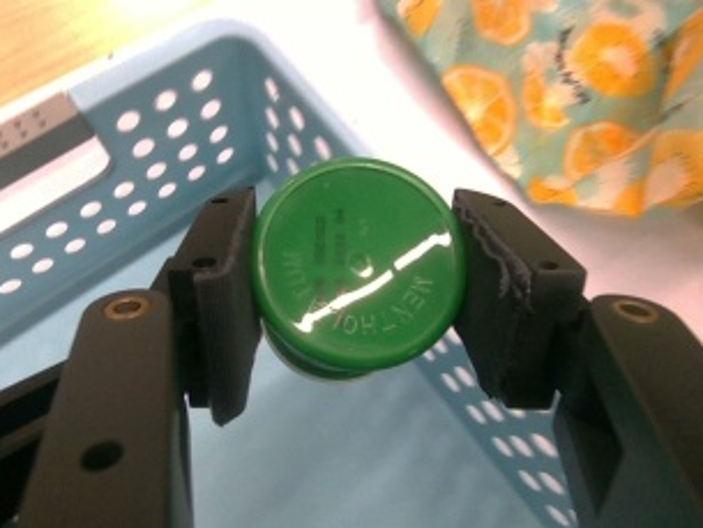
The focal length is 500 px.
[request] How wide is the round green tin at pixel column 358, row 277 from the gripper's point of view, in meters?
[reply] around 0.040 meters
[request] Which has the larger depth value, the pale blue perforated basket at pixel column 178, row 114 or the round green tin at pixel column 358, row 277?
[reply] the pale blue perforated basket
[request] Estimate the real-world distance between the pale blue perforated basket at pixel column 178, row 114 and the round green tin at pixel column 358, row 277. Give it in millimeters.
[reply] around 123 millimeters
